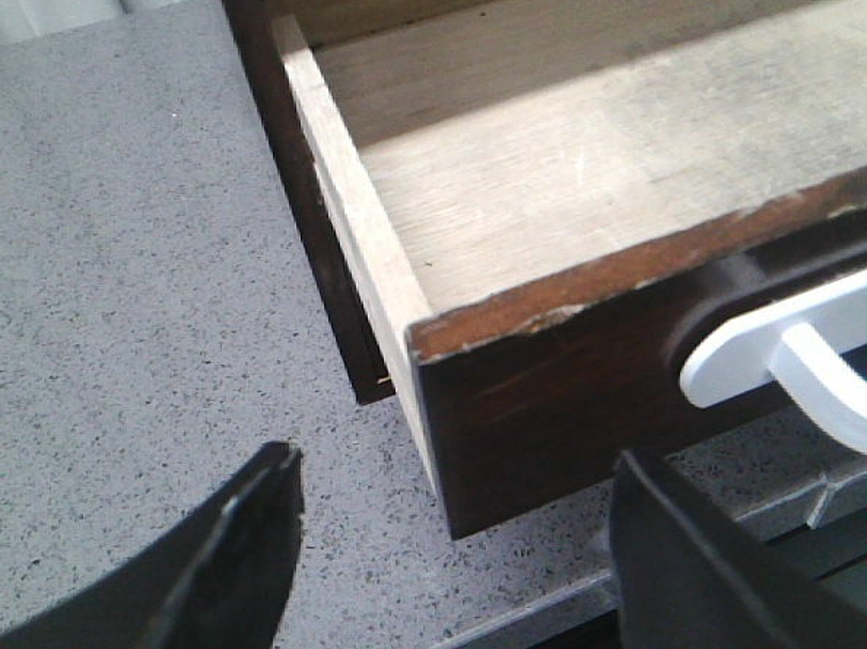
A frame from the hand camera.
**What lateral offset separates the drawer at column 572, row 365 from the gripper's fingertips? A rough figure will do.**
Right: 2 cm.

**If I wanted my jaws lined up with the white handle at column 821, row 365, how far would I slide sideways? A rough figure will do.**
Right: 7 cm.

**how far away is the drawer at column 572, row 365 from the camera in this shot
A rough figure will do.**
14 cm.

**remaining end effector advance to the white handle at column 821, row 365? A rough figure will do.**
3 cm.

